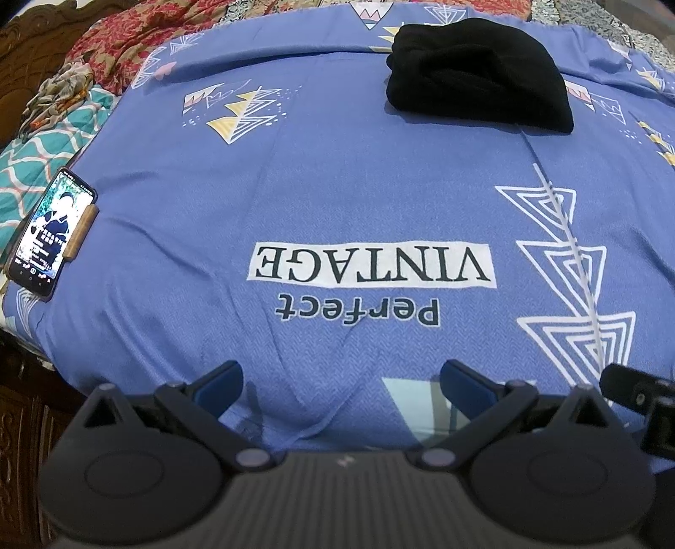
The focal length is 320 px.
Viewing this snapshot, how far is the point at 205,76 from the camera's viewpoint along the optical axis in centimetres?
48.6

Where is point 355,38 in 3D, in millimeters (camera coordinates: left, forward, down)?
(-15, 424, -450)

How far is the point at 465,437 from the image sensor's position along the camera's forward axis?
66mm

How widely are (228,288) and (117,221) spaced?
0.672ft

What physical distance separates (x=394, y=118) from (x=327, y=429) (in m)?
0.309

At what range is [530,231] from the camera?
211 mm

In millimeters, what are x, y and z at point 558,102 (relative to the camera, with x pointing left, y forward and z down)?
(-227, 235, -204)

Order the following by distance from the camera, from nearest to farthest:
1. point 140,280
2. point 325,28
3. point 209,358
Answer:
point 209,358 < point 140,280 < point 325,28

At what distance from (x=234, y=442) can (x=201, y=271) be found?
18.5 centimetres

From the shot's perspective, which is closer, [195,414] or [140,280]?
[195,414]

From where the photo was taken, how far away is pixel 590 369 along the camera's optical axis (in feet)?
0.509

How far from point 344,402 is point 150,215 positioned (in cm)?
26.2

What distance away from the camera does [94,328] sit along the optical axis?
8.24 inches

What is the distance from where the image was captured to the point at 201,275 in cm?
22.1

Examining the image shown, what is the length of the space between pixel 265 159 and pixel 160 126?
26.8 cm

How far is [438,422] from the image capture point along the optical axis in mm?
158

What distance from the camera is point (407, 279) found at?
0.677 ft

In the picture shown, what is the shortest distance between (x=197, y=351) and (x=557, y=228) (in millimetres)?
285

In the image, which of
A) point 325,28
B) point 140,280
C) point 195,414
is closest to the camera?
point 195,414

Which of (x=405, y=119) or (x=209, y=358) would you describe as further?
(x=405, y=119)

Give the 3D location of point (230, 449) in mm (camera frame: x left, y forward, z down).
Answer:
(26, 62, 35)

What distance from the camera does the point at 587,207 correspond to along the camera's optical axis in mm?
212

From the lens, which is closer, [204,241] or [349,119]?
[204,241]
